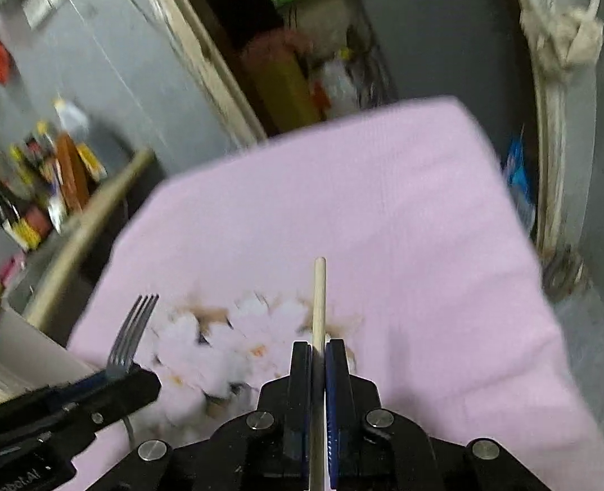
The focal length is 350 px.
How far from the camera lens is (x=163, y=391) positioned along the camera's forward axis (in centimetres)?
23.2

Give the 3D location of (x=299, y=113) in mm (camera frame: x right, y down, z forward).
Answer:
(-14, -606, 1513)

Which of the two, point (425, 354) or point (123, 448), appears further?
point (123, 448)

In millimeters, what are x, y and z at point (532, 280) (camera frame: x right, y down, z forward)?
(142, 20, 178)

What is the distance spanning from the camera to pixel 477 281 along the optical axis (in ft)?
0.635

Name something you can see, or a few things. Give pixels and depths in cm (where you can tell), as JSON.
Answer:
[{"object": "holder", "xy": [22, 344], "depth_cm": 18.9}, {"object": "cloth", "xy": [421, 243], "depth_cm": 23.3}, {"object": "pale wooden chopstick", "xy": [319, 293]}]

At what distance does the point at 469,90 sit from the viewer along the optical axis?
936 mm

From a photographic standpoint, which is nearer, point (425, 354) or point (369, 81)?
point (425, 354)

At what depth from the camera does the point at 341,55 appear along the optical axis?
1.570 meters

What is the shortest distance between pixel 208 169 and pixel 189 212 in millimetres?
98

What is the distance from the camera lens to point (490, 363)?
0.156 m

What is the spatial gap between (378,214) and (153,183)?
29.08 inches

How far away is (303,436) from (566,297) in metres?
1.034

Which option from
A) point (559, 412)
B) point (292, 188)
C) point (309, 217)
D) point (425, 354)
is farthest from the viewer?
point (292, 188)

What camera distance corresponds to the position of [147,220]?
1.485ft

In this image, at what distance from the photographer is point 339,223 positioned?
0.283 m

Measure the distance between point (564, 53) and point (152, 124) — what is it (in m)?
0.867

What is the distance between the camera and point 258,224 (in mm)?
327
